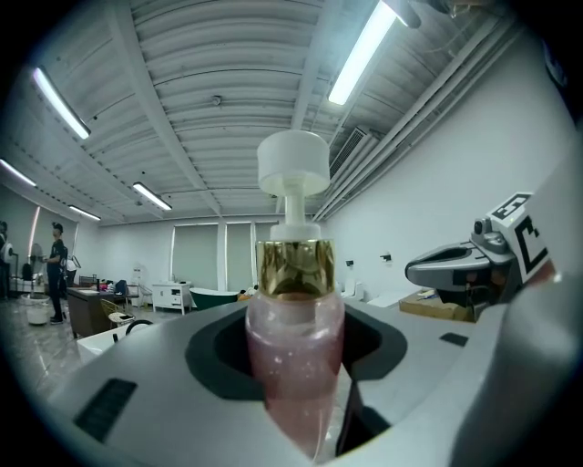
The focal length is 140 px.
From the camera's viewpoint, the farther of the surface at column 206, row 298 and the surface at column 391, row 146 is the surface at column 206, row 298.
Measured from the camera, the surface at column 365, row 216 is two hundred sixty-two centimetres away.
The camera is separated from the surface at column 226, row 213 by three hundred seventy-two centimetres.
